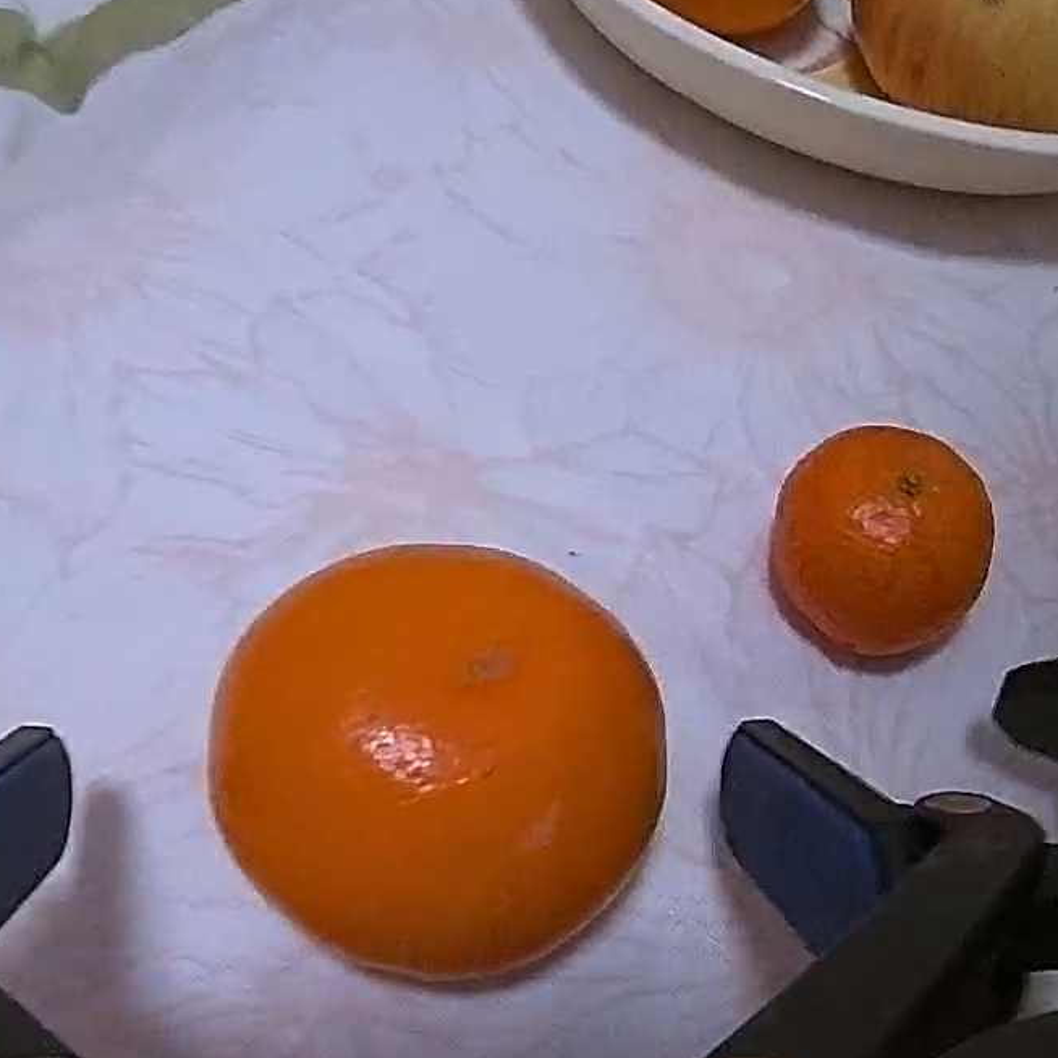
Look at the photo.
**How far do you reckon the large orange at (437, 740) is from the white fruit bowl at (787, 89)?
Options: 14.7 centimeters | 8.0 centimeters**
14.7 centimeters

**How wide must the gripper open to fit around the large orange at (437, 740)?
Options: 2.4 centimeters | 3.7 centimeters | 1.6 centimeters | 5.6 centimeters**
5.6 centimeters

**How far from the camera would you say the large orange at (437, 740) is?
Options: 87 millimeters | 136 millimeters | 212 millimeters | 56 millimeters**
136 millimeters

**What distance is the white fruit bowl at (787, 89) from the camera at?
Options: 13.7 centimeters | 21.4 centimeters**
21.4 centimeters

